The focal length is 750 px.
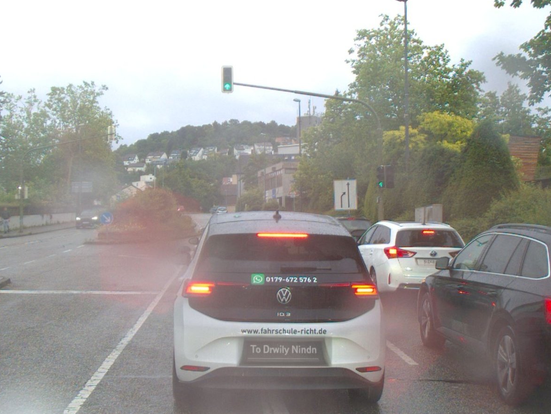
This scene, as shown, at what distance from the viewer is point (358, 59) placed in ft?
187

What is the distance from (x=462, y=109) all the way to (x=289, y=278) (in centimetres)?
5276

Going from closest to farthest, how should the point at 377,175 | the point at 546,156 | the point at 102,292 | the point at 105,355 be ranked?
the point at 105,355 < the point at 102,292 < the point at 377,175 < the point at 546,156

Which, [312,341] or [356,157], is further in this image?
[356,157]

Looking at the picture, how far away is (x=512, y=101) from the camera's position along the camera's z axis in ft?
259

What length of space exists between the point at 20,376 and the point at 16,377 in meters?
0.08

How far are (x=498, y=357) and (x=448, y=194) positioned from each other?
2157cm

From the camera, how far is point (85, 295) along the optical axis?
14.2 m

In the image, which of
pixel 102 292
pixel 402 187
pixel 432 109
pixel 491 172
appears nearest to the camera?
pixel 102 292

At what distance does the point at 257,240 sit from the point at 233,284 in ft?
1.24

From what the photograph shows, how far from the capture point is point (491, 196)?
84.5ft

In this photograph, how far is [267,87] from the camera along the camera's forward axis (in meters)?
29.6

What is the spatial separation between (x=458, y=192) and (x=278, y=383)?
2235cm

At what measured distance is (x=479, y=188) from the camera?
25972 millimetres

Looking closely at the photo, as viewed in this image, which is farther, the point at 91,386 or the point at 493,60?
the point at 493,60

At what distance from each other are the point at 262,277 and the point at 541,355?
2274mm

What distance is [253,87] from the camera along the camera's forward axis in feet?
96.7

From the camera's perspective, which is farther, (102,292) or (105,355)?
(102,292)

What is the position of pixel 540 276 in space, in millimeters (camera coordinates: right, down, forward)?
(2105, 528, 6061)

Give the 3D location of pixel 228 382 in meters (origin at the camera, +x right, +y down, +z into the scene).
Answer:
(-0.35, 1.26, 5.65)

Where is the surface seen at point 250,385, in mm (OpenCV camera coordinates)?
(-186, 1282, 5658)

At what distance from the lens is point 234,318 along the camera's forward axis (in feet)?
19.0

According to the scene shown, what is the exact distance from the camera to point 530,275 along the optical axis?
6.69 meters
